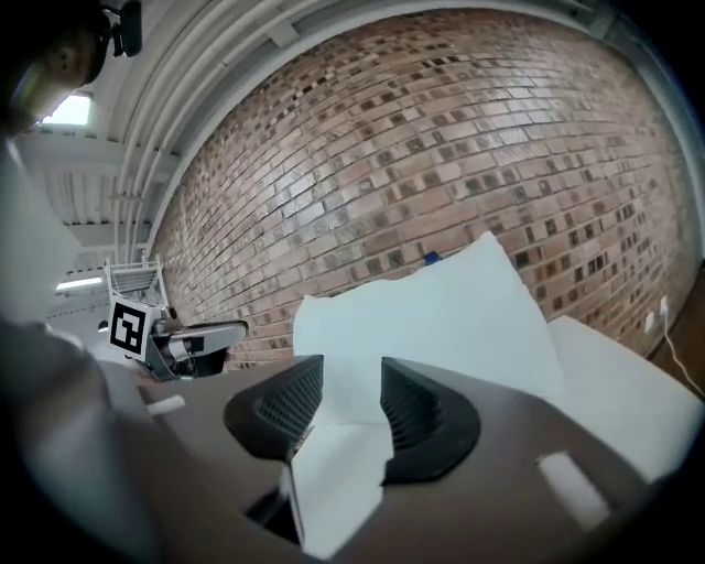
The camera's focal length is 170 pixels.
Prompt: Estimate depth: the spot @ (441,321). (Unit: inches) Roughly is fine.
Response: 13 inches

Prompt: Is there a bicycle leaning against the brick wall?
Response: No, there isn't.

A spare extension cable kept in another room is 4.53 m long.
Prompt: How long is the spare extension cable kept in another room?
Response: 4.53 m

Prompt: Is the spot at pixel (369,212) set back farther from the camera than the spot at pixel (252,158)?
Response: no

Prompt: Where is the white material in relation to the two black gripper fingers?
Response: Part of the white material is between the two black gripper fingers.

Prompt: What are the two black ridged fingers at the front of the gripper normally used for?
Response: They are used for gripping and holding objects.

